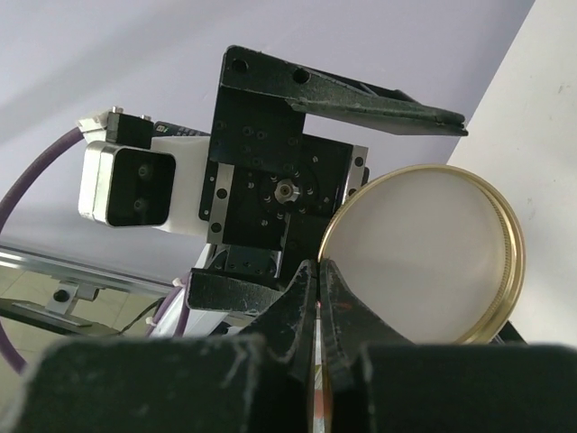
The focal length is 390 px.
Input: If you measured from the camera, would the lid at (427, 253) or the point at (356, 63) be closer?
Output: lid at (427, 253)
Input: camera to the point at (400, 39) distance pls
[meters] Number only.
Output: 0.59
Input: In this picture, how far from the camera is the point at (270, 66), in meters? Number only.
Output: 0.19
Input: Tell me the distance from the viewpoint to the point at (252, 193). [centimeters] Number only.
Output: 23
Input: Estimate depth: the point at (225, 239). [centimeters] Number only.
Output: 23
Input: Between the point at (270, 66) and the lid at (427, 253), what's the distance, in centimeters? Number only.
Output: 12
